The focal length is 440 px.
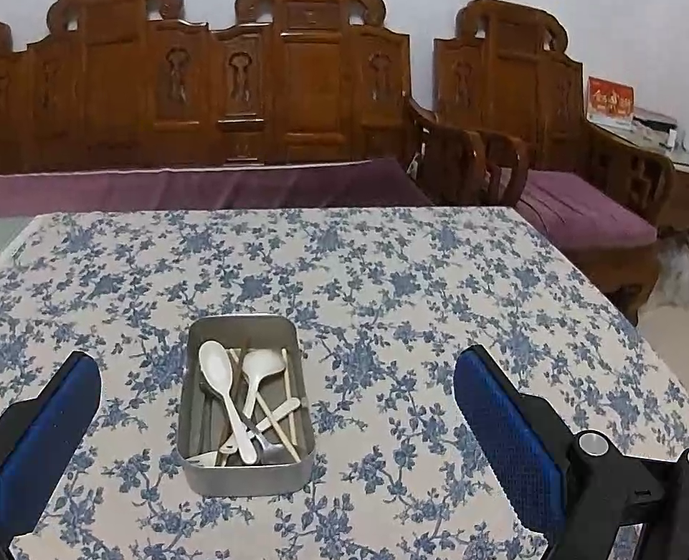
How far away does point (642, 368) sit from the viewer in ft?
1.773

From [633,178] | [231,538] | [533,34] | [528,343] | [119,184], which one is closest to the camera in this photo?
[231,538]

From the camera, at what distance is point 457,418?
474 mm

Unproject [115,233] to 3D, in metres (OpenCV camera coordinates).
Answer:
(-0.426, -0.081, 0.743)

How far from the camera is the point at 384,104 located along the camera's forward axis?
145.4cm

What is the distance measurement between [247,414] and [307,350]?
0.132 m

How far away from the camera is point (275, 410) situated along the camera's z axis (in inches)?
17.60

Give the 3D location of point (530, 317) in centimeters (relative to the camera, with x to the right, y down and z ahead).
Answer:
(28.9, 6.3, 64.0)

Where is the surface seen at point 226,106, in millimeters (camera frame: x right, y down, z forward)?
(-389, -580, 1359)

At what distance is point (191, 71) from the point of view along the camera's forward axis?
1.298 m

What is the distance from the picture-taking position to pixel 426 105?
1563mm

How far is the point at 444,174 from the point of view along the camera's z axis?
1.180m

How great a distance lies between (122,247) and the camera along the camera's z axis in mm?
704

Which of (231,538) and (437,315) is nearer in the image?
(231,538)

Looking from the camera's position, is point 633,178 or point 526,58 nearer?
point 633,178

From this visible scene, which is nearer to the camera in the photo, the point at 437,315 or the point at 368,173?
the point at 437,315

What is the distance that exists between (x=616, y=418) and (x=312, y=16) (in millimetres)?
1432

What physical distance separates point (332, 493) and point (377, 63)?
1.399m

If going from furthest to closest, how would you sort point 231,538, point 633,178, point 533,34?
point 533,34 > point 633,178 > point 231,538

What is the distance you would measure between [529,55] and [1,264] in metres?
1.819

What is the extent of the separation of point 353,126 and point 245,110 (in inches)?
14.72

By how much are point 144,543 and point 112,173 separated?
1295 millimetres

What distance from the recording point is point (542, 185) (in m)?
1.413
